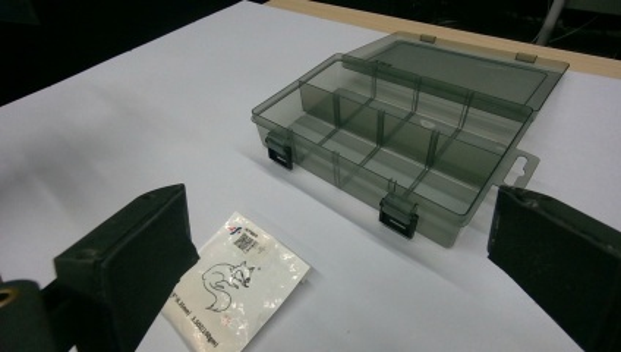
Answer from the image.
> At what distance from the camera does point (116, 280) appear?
around 6.1 centimeters
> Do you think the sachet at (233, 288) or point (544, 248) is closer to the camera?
point (544, 248)
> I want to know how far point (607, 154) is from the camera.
around 25.9 centimeters
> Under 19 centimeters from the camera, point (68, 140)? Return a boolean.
false
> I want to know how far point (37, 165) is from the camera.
around 33.3 centimeters
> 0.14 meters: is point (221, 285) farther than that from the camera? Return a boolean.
true
